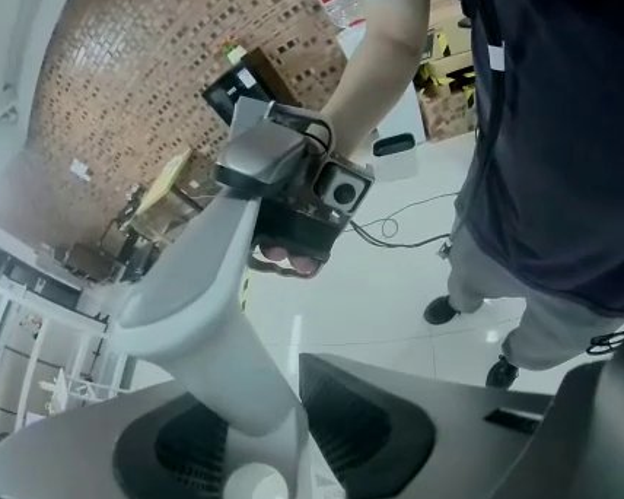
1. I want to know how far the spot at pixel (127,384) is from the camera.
About 161 centimeters
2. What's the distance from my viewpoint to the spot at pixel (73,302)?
About 378 centimeters
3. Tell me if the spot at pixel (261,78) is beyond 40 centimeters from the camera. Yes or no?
Yes
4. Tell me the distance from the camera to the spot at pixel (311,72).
About 135 centimeters
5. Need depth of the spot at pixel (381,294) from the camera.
About 114 centimeters
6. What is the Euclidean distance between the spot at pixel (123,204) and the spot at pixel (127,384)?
About 240 centimeters
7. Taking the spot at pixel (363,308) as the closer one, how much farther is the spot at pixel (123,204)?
About 125 centimeters
